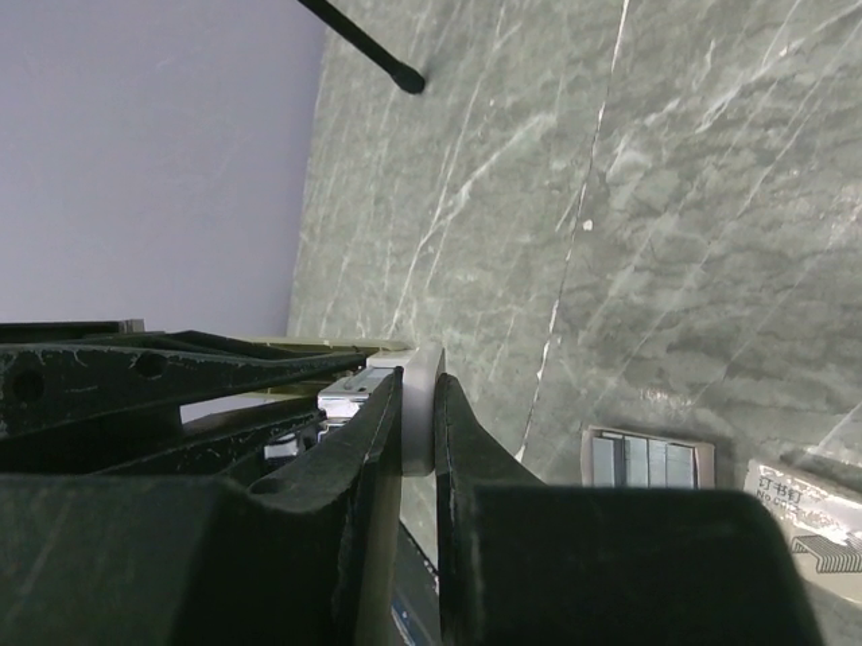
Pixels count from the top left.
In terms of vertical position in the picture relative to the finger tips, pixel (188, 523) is further down.
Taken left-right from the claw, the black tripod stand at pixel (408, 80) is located 2.3 centimetres to the left.
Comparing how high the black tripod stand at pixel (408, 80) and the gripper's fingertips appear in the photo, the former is higher.
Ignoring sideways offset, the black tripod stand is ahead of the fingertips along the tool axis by 33.1 centimetres.
